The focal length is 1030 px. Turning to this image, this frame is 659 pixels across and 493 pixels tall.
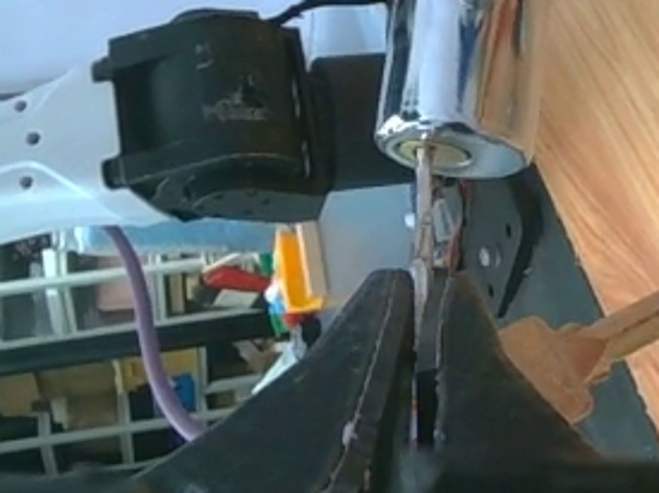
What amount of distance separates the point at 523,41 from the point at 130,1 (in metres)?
0.655

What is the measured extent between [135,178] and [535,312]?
0.170 metres

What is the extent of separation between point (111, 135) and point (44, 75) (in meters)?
0.381

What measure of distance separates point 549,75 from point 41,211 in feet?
0.712

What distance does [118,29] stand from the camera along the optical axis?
77.4 cm

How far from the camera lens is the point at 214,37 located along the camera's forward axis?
0.430 metres

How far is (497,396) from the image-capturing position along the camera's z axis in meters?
0.094

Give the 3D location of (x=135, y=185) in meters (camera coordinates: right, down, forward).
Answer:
(-0.076, -0.025, 0.424)

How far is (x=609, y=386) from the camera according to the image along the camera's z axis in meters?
0.360

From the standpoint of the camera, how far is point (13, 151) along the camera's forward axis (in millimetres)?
438

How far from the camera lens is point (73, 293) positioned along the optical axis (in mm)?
4170

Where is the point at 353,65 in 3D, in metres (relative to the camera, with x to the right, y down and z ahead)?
(0.012, -0.082, 0.463)

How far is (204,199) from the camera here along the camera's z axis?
1.402 ft

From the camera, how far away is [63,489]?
0.036 m

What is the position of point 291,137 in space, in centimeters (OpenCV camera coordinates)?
(-1.5, -4.6, 43.1)

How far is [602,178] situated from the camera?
34.4 cm
